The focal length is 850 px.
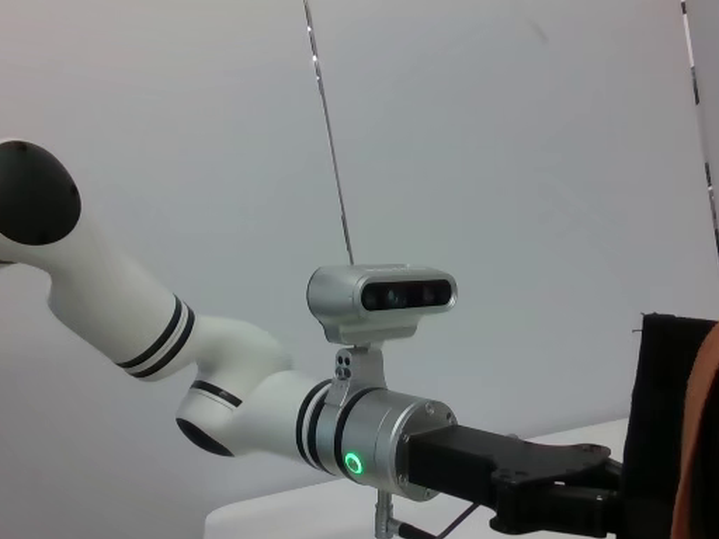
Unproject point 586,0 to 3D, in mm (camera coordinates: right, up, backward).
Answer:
(240, 285, -904)

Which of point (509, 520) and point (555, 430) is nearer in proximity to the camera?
point (509, 520)

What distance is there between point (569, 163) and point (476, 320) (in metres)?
0.20

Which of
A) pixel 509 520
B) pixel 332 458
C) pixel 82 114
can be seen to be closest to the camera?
pixel 509 520

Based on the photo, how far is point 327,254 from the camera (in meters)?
0.89

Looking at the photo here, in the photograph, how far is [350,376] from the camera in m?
0.57

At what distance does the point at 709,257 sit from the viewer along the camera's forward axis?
37.58 inches

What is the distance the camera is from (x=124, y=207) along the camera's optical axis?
33.62 inches

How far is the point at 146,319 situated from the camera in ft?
1.96

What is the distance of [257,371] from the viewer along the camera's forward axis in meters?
0.65

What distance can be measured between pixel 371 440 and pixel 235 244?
1.256ft

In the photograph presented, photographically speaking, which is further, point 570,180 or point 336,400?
point 570,180

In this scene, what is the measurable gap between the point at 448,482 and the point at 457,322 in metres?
0.42

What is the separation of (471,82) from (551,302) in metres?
0.26

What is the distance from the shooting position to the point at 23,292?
84.8cm

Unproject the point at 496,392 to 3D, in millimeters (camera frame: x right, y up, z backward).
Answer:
(151, -135, -934)

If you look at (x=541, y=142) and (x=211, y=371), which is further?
(x=541, y=142)

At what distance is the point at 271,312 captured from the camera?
34.95 inches

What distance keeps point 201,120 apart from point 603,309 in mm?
479

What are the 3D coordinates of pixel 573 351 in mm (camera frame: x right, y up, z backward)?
(237, -91, -943)

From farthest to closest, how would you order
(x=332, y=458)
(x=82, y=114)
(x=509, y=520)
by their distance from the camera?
(x=82, y=114)
(x=332, y=458)
(x=509, y=520)

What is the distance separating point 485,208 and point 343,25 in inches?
9.51

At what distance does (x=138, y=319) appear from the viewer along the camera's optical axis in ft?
1.94
